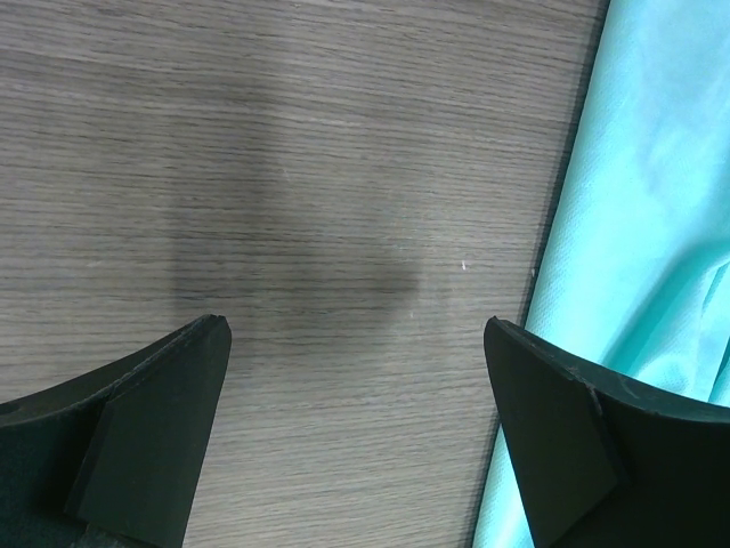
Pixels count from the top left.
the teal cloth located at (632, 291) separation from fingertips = 13.5 centimeters.
